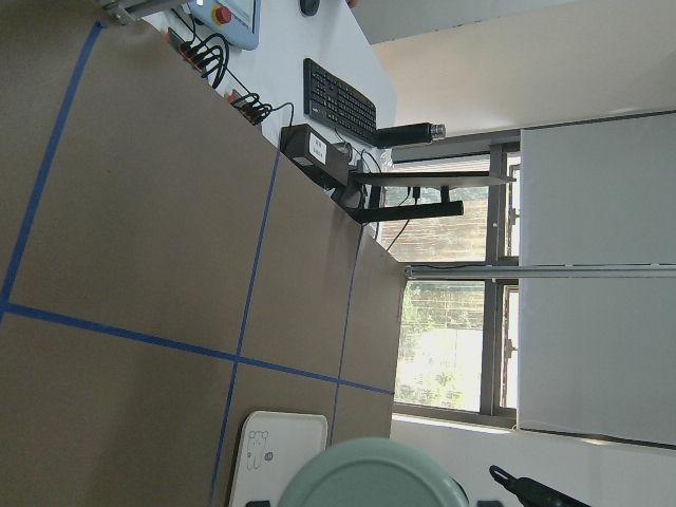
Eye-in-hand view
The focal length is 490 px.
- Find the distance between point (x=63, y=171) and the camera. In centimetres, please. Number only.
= 55
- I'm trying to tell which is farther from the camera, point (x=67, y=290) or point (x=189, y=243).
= point (x=189, y=243)
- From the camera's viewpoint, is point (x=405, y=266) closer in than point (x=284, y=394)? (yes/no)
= No
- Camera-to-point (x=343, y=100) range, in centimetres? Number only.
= 138
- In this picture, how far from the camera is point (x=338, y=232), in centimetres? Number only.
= 116
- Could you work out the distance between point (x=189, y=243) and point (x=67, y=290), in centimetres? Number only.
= 20
